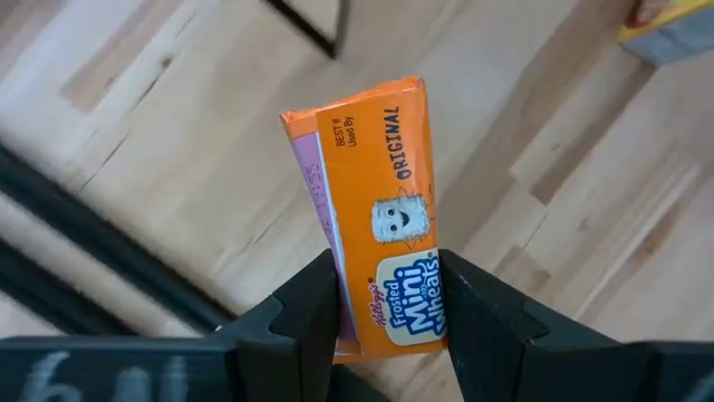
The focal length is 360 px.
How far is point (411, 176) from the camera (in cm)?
8.6
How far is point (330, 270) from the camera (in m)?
0.09
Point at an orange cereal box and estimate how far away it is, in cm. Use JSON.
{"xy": [360, 139], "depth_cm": 8.6}
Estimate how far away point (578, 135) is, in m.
0.29
